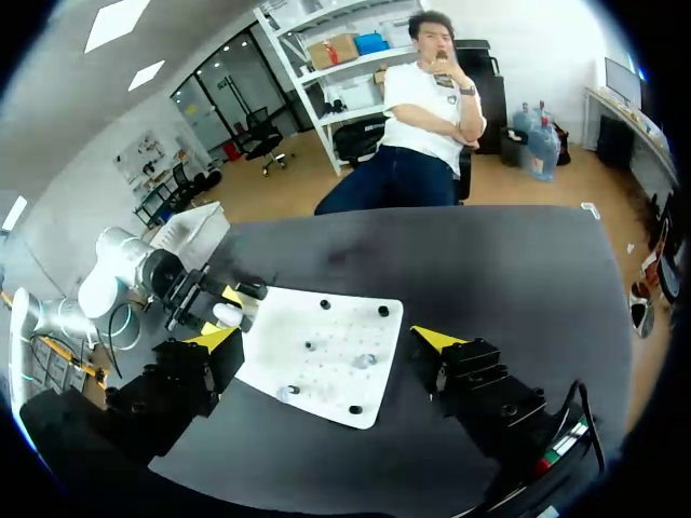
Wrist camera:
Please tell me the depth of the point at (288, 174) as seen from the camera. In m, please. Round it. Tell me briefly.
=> Close to 2.5m.
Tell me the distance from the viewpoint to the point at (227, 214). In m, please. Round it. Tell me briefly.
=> 2.5m.
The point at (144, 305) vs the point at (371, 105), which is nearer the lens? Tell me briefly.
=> The point at (144, 305) is closer to the camera.
